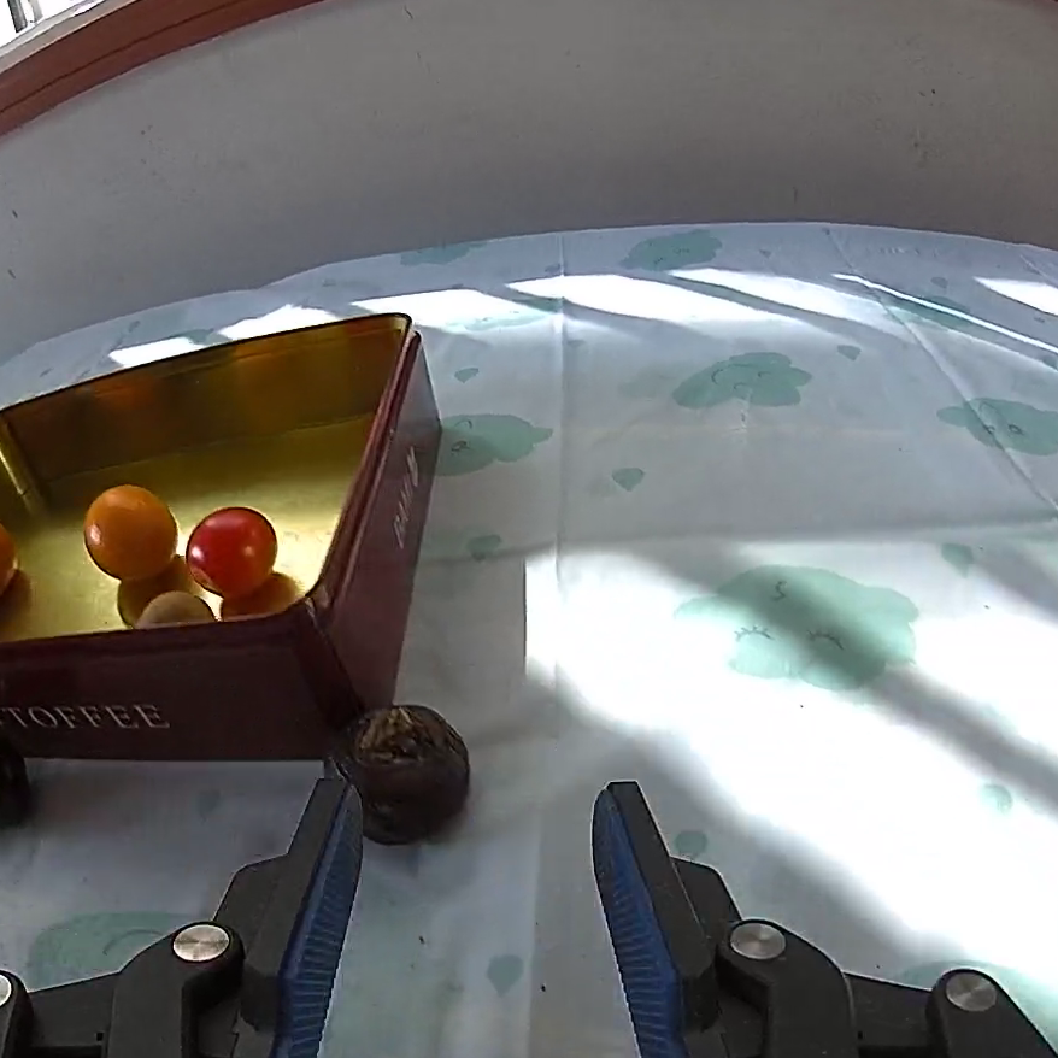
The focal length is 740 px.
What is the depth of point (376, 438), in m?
0.207
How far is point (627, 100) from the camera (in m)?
0.484
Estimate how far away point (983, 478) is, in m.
0.221
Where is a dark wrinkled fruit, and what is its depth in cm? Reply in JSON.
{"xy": [407, 763], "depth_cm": 16.2}
